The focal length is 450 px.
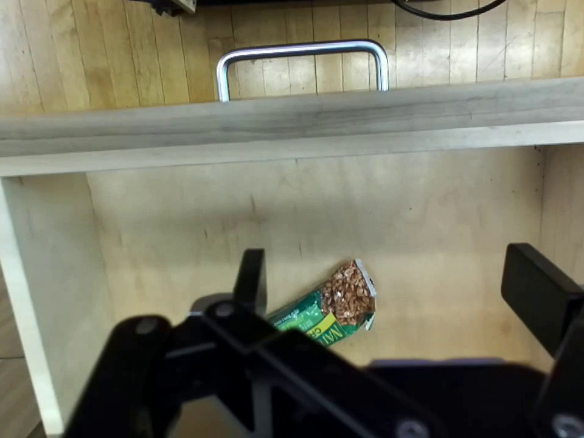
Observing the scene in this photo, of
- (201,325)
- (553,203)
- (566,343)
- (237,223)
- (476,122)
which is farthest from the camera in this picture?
(237,223)

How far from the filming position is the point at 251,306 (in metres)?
0.124

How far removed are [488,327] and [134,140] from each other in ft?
0.972

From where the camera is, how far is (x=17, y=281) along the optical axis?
0.909ft

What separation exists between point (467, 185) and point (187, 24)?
84.7 cm

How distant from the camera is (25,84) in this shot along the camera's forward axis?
3.490ft

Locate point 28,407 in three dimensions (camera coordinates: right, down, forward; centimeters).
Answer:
(-21.0, 15.1, 36.1)

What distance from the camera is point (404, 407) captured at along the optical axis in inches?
2.93

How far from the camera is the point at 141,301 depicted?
0.377 meters

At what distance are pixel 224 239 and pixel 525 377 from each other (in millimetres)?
282

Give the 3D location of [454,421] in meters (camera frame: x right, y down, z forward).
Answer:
(0.030, 0.037, 0.082)

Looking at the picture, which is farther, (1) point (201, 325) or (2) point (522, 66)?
(2) point (522, 66)

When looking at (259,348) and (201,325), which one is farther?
(201,325)

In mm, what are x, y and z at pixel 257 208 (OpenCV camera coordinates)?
(-27, -8, 345)

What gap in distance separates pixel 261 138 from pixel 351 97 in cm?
4.9

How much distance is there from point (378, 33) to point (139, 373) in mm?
960

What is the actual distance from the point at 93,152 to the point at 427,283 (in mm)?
254

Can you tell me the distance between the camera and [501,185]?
31.8cm

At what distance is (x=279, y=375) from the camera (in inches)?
3.47

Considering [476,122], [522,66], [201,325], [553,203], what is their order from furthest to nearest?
[522,66], [553,203], [476,122], [201,325]

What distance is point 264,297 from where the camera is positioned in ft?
0.490

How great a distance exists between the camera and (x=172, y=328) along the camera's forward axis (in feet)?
0.373

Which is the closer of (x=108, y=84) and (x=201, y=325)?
(x=201, y=325)
